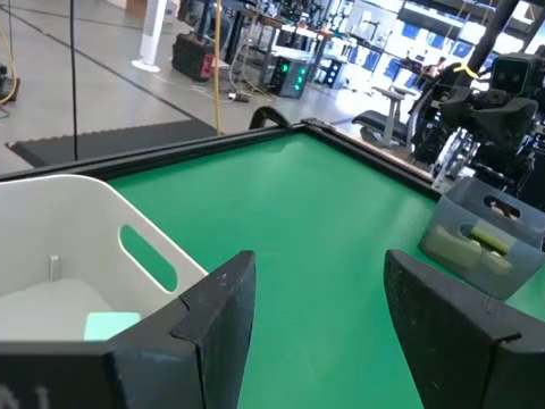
the dark-looking bin @ 486,232 left or right of hand:
Right.
the dark-looking bin @ 486,232 forward separation from the gripper tips along the gripper's pointing direction:
0.297 metres.
